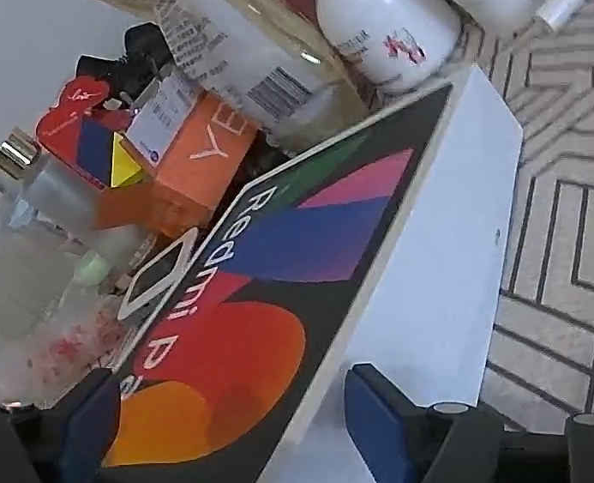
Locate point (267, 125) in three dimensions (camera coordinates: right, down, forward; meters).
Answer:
(-0.020, -0.081, 0.442)

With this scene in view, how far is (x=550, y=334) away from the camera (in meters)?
0.202

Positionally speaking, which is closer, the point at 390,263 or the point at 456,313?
the point at 390,263

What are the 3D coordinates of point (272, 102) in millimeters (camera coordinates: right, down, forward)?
(-16, -91, 415)

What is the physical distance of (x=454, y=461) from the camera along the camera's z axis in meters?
0.080

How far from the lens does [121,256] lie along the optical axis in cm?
55.6

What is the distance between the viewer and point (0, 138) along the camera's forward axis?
988mm

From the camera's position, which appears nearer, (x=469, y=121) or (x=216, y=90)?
(x=469, y=121)

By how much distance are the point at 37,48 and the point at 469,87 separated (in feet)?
2.191

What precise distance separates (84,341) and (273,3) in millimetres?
336

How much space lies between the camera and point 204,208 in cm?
47.7

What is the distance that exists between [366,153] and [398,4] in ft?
0.520

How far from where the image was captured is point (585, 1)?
0.986 ft

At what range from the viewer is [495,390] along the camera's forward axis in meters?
0.206

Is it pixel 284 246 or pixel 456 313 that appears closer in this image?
pixel 456 313

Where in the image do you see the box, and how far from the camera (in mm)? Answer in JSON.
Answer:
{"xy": [325, 258], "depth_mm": 212}

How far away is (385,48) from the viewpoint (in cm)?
37.9

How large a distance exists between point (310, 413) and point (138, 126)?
35.2cm
